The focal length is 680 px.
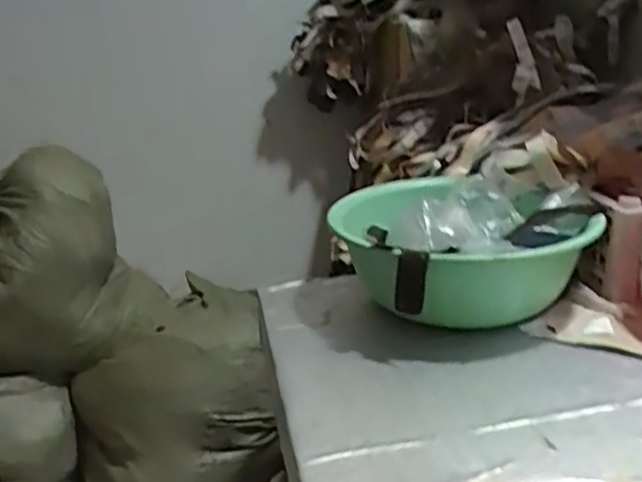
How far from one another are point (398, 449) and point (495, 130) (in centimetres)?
58.9

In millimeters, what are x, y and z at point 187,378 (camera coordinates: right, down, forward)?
(-293, 301, 1500)

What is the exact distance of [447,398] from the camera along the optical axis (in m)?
0.654

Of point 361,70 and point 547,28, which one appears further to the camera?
point 361,70

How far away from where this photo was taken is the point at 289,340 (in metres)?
0.796

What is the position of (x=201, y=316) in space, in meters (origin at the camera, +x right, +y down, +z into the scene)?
(-0.254, 0.161, 1.457)

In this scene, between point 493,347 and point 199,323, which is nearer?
point 493,347

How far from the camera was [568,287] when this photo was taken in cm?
82.2

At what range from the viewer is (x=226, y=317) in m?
1.466

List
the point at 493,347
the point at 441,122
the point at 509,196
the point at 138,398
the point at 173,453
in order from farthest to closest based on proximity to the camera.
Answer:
the point at 138,398
the point at 173,453
the point at 441,122
the point at 509,196
the point at 493,347

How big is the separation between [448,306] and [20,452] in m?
1.077

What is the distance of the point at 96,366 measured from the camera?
1.474 meters

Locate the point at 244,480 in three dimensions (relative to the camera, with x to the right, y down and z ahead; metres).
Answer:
(-0.161, 0.503, 1.437)

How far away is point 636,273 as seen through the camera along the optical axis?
0.812 m

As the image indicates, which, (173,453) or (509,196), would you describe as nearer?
(509,196)

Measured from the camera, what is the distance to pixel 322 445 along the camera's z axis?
59.4cm

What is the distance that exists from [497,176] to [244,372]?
2.708ft

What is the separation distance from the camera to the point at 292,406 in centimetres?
68.0

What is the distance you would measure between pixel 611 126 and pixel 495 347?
1.415 ft

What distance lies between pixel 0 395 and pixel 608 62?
55.10 inches

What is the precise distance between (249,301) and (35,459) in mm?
551

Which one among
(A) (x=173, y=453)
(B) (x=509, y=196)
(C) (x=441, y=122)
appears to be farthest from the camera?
(A) (x=173, y=453)

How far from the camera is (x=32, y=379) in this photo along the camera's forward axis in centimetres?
146.2
